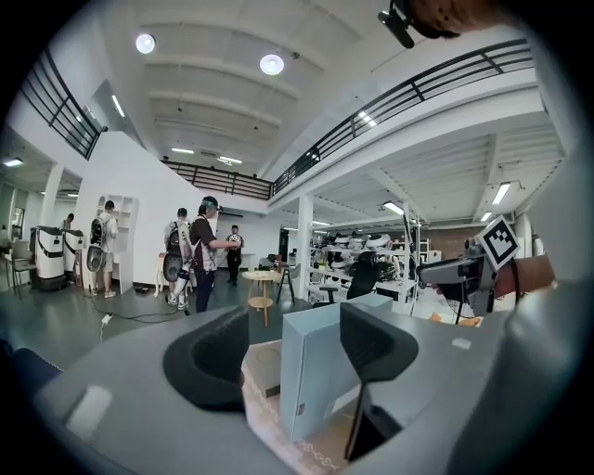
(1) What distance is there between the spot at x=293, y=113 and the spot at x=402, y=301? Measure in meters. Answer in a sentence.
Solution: The vector from the spot at x=293, y=113 to the spot at x=402, y=301 has a length of 6.37 m.
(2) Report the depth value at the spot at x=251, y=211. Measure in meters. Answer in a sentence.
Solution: The estimated depth of the spot at x=251, y=211 from the camera is 4.84 m.
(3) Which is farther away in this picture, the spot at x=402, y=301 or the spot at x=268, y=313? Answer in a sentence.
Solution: Out of the spot at x=402, y=301 and the spot at x=268, y=313, the one further from the camera is the spot at x=268, y=313.
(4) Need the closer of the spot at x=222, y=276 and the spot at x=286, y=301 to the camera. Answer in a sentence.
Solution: For the spot at x=222, y=276 versus the spot at x=286, y=301, closer to the camera is the spot at x=286, y=301.
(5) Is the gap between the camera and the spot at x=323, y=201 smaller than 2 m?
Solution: no
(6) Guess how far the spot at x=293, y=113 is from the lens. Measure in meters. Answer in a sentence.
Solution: Looking through the camera, the spot at x=293, y=113 is about 4.33 m away.
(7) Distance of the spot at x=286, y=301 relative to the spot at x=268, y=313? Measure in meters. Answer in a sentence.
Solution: The spot at x=268, y=313 and the spot at x=286, y=301 are 0.61 m apart.
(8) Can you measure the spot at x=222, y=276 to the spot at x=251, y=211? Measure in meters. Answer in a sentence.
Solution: The distance of the spot at x=222, y=276 from the spot at x=251, y=211 is about 2.47 m.
